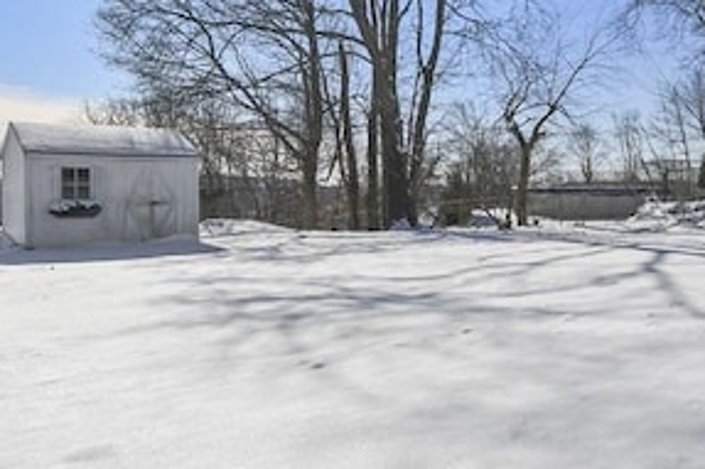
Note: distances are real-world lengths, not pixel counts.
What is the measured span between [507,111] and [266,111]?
7.84 meters

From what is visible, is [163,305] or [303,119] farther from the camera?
[303,119]

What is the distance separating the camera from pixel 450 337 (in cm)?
418

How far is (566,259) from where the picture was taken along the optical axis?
7199mm

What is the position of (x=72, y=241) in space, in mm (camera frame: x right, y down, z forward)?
(-4569, 90, 14754)

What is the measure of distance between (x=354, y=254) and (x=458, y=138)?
70.7ft

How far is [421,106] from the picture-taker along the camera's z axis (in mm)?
19726

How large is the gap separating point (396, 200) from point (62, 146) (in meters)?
6.54

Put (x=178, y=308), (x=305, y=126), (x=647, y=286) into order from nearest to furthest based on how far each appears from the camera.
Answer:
(x=647, y=286) → (x=178, y=308) → (x=305, y=126)

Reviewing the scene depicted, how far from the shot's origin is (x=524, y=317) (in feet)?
14.6

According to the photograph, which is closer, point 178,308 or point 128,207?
point 178,308

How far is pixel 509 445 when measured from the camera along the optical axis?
2588 millimetres

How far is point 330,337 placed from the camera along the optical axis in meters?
4.55

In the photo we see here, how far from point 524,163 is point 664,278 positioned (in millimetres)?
19517

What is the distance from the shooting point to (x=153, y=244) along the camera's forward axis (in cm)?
1444

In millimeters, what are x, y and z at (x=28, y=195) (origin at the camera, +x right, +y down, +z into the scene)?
(-5095, -673, 14288)

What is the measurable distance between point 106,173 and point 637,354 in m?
13.0

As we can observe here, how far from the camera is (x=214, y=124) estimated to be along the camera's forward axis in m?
26.3

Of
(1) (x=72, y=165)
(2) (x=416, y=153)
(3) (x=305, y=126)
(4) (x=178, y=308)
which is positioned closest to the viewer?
(4) (x=178, y=308)

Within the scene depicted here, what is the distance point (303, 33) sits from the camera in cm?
1557

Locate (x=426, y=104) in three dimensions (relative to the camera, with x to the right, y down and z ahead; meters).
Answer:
(1.83, -3.23, 19.68)

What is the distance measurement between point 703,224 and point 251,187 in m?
24.9

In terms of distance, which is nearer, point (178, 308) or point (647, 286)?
point (647, 286)
